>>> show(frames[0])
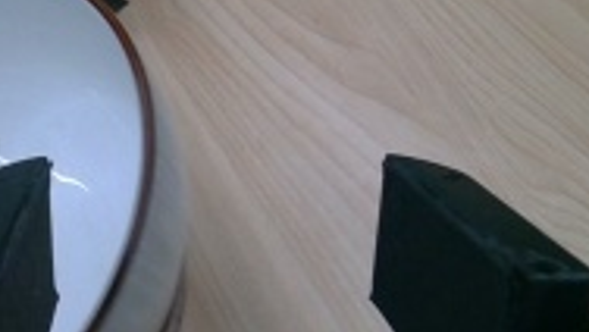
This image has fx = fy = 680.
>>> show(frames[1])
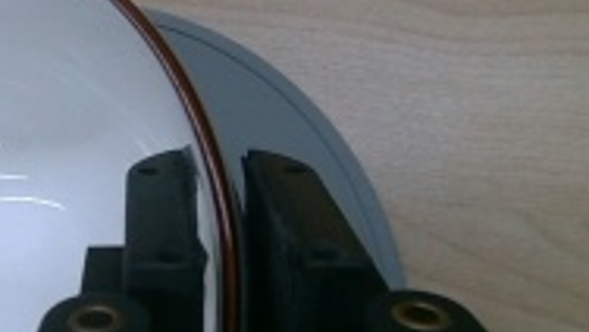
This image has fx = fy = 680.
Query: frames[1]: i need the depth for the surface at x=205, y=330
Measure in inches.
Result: 3.2 inches.
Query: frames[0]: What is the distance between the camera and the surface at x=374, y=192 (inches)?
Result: 11.0 inches.
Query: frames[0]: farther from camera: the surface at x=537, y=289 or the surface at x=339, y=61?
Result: The surface at x=339, y=61.
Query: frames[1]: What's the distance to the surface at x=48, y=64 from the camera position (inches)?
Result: 5.0 inches.
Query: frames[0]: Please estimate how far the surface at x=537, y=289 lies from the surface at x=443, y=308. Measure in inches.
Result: 0.7 inches.
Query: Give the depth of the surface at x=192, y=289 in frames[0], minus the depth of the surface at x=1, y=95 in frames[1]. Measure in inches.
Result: 4.5 inches.
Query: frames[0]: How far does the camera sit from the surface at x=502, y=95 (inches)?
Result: 12.3 inches.
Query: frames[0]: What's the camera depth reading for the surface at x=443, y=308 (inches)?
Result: 3.6 inches.
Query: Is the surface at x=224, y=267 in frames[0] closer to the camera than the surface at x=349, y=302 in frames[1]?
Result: No.
